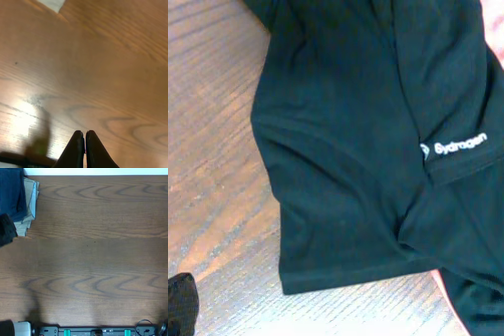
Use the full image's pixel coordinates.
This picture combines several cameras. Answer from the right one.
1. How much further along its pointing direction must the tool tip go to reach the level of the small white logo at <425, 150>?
8.5 in
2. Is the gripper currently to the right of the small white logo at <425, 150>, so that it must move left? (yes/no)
No
